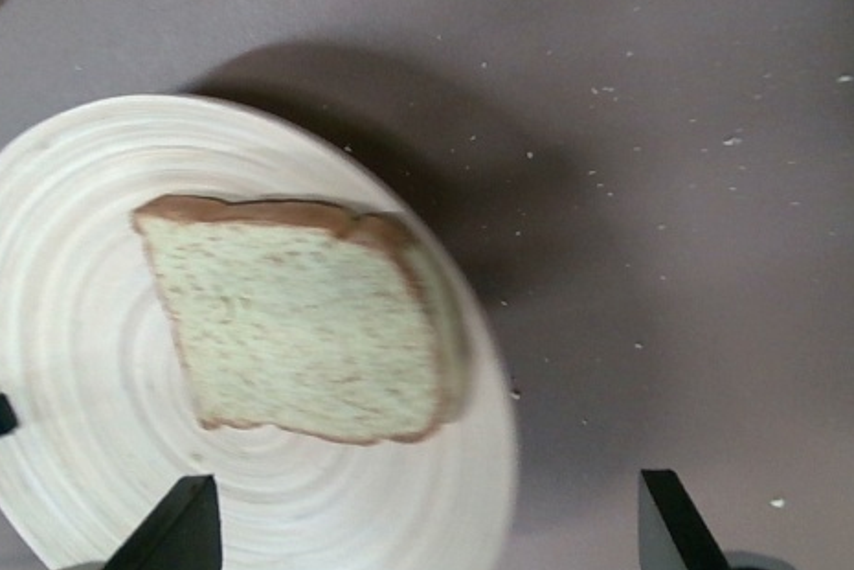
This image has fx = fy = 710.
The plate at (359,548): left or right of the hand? left
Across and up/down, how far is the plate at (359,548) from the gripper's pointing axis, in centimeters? left by 4.7 cm; down by 12.7 cm
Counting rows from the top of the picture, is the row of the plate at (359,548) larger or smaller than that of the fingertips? larger
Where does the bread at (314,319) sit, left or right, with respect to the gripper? left
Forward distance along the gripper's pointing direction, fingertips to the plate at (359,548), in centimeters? around 18.3 cm
